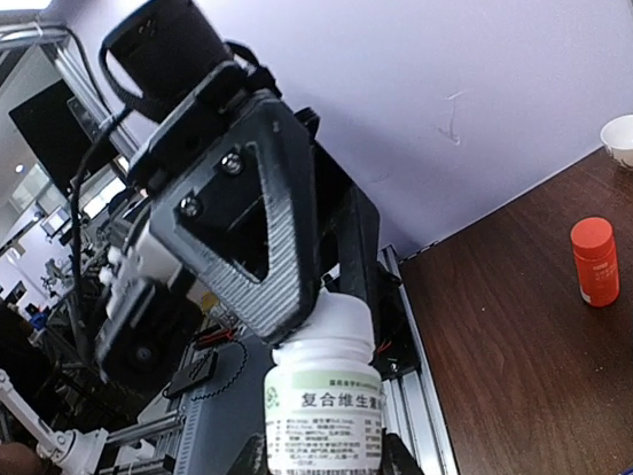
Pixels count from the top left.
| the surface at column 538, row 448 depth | 323mm |
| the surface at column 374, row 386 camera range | 84mm |
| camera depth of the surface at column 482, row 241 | 631mm |
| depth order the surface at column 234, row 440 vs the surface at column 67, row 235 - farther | the surface at column 67, row 235 |
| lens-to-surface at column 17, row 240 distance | 3083mm |
